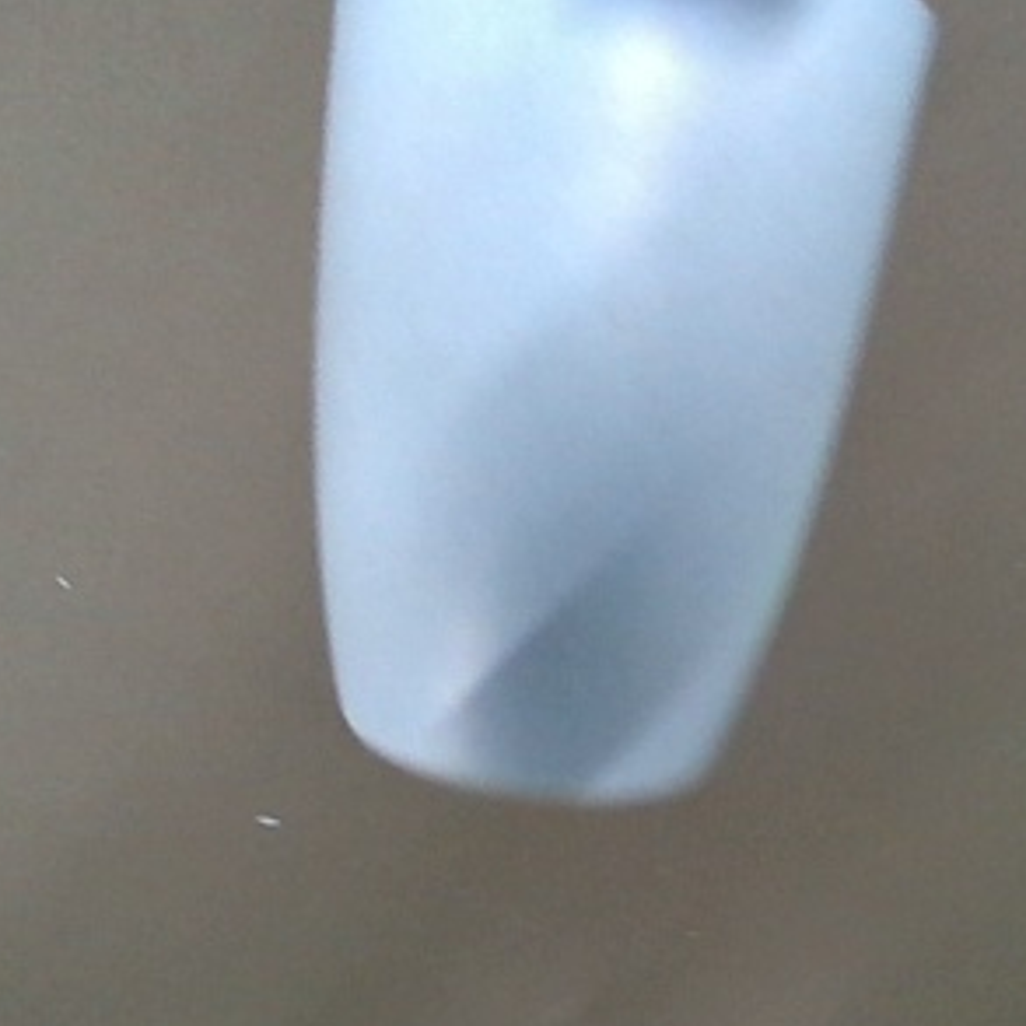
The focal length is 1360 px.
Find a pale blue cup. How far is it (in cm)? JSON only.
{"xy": [614, 169], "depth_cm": 15.0}
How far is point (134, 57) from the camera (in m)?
0.44
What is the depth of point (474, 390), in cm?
15.9
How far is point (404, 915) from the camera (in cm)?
68.2
